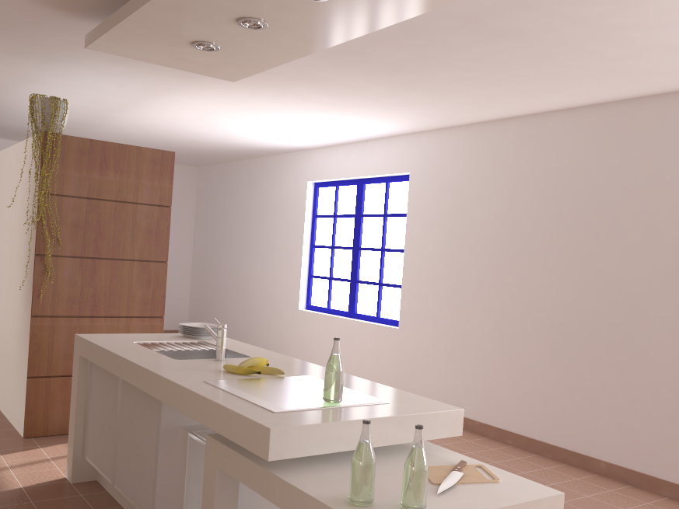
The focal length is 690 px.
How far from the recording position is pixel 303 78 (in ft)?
15.2

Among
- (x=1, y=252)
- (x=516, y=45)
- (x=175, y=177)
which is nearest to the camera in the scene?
(x=516, y=45)

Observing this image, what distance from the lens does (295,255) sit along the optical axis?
25.6 ft

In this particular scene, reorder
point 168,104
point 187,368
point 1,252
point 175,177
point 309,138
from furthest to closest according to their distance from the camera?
1. point 175,177
2. point 309,138
3. point 168,104
4. point 1,252
5. point 187,368

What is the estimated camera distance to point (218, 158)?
357 inches

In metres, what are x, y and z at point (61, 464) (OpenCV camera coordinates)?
(-1.63, 1.23, 4.01)

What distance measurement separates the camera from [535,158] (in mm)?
5163

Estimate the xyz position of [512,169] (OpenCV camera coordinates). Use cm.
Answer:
(133, -66, 534)

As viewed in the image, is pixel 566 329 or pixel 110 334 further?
pixel 566 329

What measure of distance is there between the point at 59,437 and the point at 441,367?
3015 mm

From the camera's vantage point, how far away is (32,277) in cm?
451

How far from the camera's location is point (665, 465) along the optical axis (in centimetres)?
421

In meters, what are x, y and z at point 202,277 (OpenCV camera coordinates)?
(-1.95, 0.32, 9.81)

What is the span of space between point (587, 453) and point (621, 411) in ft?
1.31

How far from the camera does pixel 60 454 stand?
4.20 metres

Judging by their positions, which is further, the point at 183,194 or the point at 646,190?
the point at 183,194

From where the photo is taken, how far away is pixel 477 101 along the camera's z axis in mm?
4919

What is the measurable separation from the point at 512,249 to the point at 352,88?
1.73 m

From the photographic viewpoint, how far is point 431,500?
1.96 metres

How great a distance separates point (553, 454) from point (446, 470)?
2949mm

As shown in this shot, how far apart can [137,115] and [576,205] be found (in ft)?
13.0

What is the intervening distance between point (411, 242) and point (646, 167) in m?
2.28
